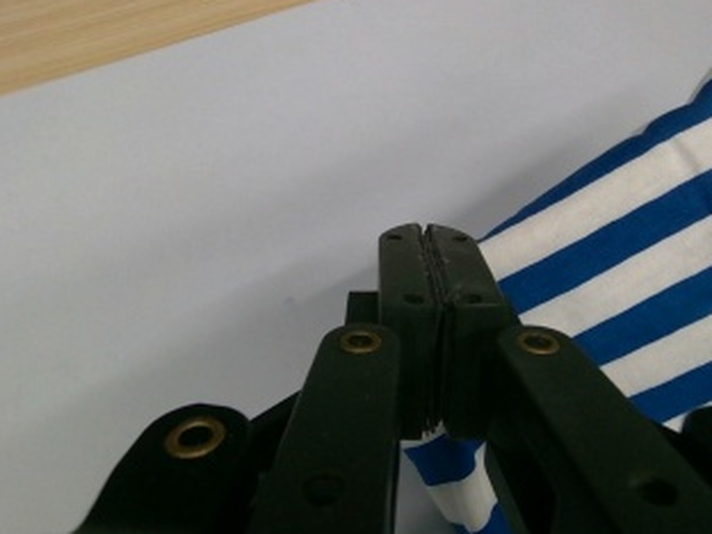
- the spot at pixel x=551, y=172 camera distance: 6.6in
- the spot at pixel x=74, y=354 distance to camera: 5.4in
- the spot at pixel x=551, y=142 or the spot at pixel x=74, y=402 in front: the spot at pixel x=74, y=402
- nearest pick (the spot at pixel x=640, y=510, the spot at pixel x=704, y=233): the spot at pixel x=640, y=510
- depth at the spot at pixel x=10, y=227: 6.0in
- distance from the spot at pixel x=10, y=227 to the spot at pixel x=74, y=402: 2.3in
